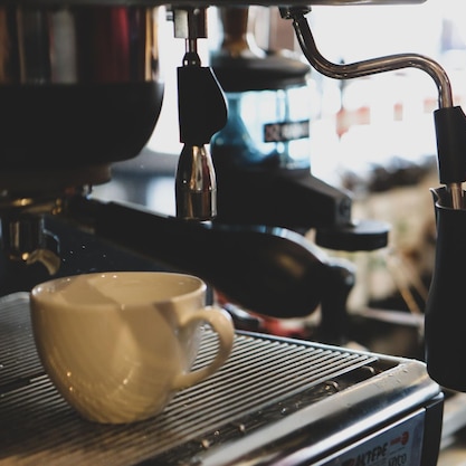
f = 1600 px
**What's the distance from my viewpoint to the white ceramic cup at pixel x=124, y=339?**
Estimated at 0.884 m.

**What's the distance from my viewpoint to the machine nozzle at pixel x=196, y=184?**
Estimated at 0.937 m.

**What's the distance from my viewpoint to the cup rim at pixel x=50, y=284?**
Estimated at 0.939 m.

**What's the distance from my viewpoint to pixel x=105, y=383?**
Estimated at 0.889 m.

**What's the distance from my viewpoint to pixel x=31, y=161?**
Estimated at 0.848 m.

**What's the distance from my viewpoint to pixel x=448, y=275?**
Estimated at 0.884 m.

